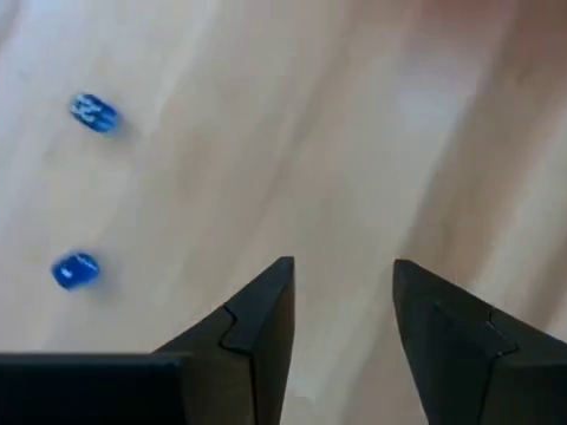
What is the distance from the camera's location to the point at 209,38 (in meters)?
0.197

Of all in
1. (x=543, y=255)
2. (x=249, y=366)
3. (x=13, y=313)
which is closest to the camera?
(x=249, y=366)

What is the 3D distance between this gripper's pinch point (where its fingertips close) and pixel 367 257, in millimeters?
84

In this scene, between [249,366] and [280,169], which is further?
[280,169]

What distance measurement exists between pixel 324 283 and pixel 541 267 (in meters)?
0.109

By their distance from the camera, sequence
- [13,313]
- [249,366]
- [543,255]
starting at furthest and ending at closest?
[13,313]
[543,255]
[249,366]

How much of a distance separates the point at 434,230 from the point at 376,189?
0.035 metres

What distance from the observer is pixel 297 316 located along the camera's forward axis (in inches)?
7.51

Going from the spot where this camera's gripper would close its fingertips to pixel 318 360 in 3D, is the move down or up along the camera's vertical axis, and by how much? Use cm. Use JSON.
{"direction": "down", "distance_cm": 5.4}

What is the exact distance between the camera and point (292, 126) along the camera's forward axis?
19.3 centimetres

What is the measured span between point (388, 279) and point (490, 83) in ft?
0.363

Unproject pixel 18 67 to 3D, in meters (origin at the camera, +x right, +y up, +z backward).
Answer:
(-0.136, 0.074, -0.205)

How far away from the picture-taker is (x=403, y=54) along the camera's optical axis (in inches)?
7.41

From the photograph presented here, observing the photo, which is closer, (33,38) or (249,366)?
(249,366)

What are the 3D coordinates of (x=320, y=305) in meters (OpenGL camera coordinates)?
(0.019, -0.046, -0.190)

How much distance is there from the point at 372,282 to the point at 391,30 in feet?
0.417

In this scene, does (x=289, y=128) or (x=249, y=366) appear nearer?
(x=249, y=366)

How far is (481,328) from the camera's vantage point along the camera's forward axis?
0.064 metres

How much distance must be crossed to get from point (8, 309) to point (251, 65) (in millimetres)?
176

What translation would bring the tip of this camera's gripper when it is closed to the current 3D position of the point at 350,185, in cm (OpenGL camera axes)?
(1.6, 3.3, -8.1)

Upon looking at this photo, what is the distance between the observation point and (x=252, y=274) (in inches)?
7.61

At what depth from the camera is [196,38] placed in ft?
0.647

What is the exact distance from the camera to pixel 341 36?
0.191 m

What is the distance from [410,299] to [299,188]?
111 millimetres

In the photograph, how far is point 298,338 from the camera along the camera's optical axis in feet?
0.625

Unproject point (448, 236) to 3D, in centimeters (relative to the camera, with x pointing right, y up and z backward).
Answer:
(8.2, -1.2, -18.5)

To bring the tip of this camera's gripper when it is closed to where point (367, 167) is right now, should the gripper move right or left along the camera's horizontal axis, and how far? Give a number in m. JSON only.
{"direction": "right", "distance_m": 0.025}
